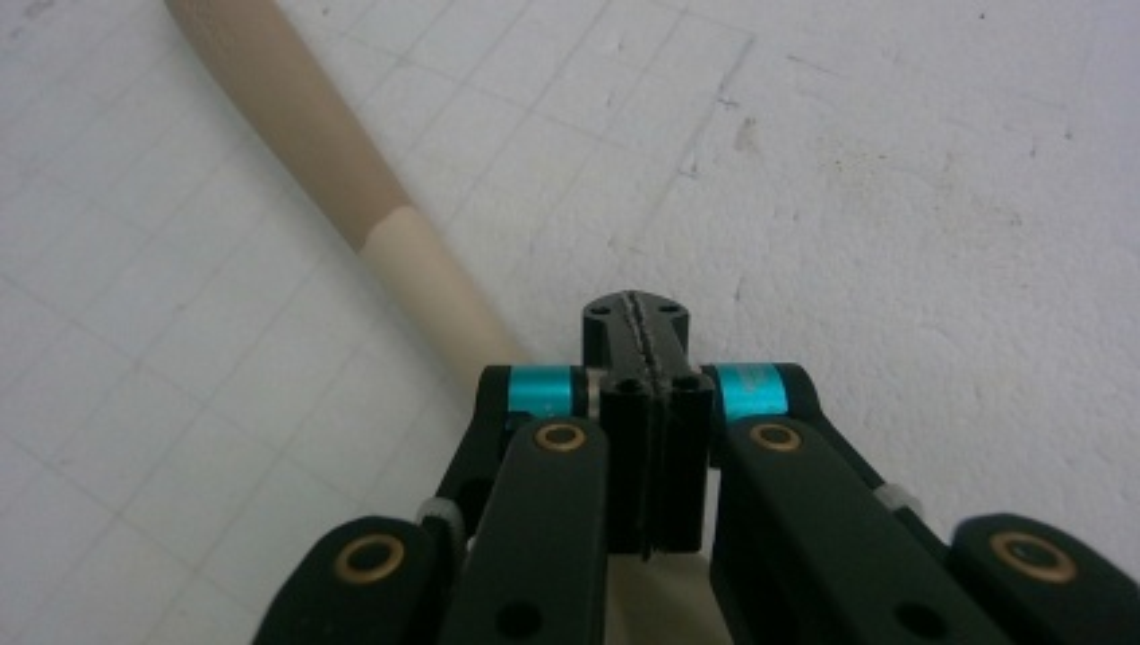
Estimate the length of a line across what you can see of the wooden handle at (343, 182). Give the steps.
Physical size ≈ 1.8 cm
Edge pixels: (316, 202), (380, 157)
Apparent size = √((380 - 316)² + (202 - 157)²) = 78 px
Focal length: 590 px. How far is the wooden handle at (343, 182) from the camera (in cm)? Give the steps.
Distance = focal length · physical size / apparent size = 590 · 1.8 / 78 = 13.6 cm
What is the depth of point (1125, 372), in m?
0.112
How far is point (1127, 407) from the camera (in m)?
0.110
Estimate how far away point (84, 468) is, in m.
0.112
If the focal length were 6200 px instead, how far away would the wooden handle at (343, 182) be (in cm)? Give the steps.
Distance = focal length · physical size / apparent size = 6200 · 1.8 / 78 = 143.1 cm
